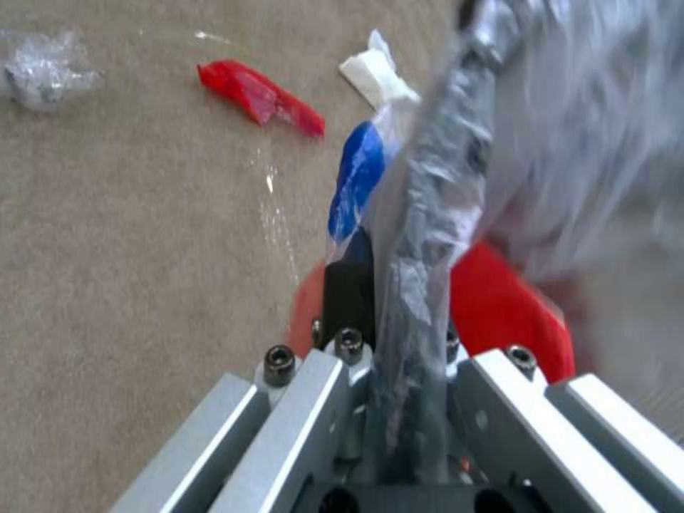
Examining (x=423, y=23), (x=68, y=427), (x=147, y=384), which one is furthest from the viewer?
(x=423, y=23)

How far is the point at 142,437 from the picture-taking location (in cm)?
37.4

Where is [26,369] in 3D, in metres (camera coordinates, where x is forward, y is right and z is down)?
(0.348, -0.320, 0.085)

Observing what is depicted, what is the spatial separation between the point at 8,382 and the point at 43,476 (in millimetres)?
78

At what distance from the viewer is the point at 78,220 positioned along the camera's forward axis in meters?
0.417

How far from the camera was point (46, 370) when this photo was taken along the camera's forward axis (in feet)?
1.166

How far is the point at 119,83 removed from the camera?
0.505 m

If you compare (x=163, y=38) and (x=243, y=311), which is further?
(x=163, y=38)

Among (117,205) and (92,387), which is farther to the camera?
(117,205)

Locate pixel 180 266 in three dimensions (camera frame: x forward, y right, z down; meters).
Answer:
(0.457, -0.213, 0.009)

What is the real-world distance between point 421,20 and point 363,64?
0.416 metres

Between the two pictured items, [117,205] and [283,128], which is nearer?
[117,205]

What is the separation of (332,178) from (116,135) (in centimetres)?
33.9

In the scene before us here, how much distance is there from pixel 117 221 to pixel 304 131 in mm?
329

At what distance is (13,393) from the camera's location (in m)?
0.338

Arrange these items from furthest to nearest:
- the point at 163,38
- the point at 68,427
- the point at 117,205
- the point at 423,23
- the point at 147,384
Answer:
the point at 423,23 → the point at 163,38 → the point at 117,205 → the point at 147,384 → the point at 68,427

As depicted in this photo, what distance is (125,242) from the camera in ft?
1.425

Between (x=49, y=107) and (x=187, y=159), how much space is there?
166 millimetres

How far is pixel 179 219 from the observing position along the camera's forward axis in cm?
47.8

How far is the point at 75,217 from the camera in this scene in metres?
0.417

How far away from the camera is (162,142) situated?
50.6cm

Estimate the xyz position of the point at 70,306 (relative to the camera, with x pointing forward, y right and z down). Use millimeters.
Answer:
(384, -303, 41)

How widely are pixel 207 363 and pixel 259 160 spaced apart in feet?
0.869
